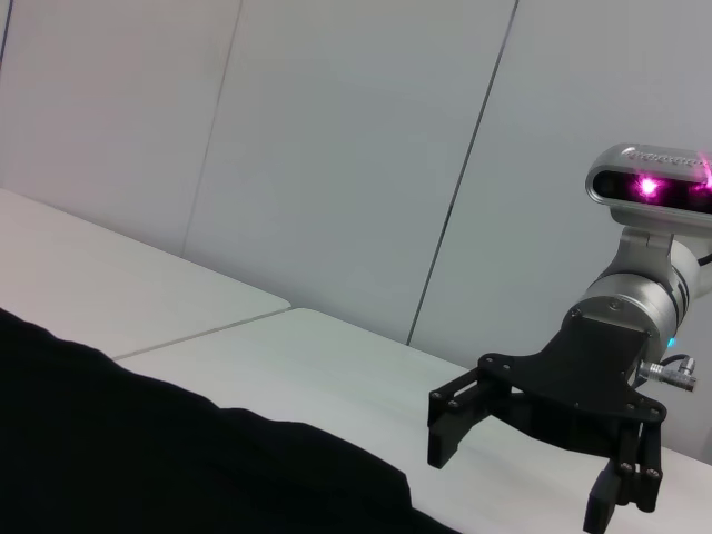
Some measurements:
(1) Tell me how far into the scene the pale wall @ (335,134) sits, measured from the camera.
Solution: Roughly 0.932 m.
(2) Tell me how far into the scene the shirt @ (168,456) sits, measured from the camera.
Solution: Roughly 0.449 m.
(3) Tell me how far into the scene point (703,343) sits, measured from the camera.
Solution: Roughly 0.820 m.
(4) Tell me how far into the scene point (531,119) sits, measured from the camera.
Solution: Roughly 0.851 m.
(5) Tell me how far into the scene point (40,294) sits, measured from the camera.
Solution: Roughly 0.689 m.
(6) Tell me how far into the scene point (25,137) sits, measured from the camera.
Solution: Roughly 1.082 m.
